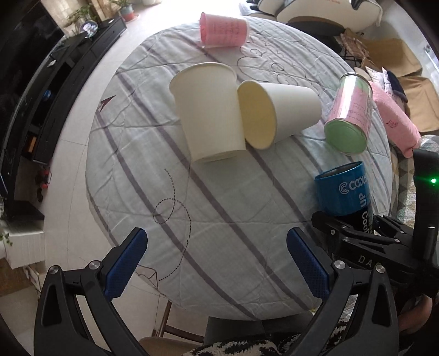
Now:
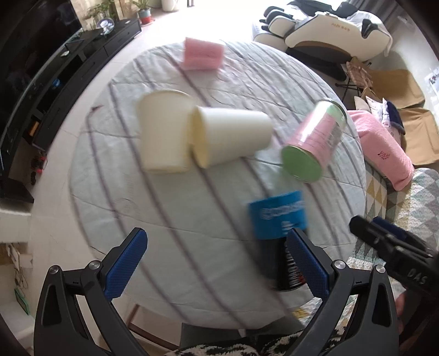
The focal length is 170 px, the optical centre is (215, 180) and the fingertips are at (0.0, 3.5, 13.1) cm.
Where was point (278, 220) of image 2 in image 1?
[355, 193]
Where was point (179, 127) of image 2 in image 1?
[231, 105]
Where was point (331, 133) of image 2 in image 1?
[367, 106]
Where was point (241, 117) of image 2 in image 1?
[294, 92]
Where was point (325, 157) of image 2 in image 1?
[367, 129]
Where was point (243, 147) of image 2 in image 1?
[299, 123]
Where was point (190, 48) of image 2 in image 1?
[210, 24]
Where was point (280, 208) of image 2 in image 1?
[357, 181]
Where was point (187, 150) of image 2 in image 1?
[242, 130]
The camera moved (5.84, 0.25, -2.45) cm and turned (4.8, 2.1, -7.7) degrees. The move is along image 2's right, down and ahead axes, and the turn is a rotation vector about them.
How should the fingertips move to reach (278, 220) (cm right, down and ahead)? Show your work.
Match in image 1: (355, 193)
Lens distortion: too large to triangulate
Estimated depth: about 15.9 cm
Right of the camera: about 6.3 cm
Down from the camera: about 4.0 cm
From the fingertips = (right, down, depth) - fingertips = (6.3, 4.0, 15.9) - (0.0, 3.5, 13.1) = (6.3, 0.5, 2.8) cm
If I closed now, would that point be between the fingertips? no
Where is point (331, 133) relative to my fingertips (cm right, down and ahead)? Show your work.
Match in image 1: (367, 106)
Lens distortion: too large to triangulate
Estimated depth: about 18.1 cm
Right of the camera: about 15.4 cm
Down from the camera: about -6.2 cm
From the fingertips = (right, down, depth) - fingertips = (15.4, -6.2, 18.1) - (0.0, 3.5, 13.1) = (15.4, -9.7, 5.0) cm
If I closed now, would that point be between the fingertips? no
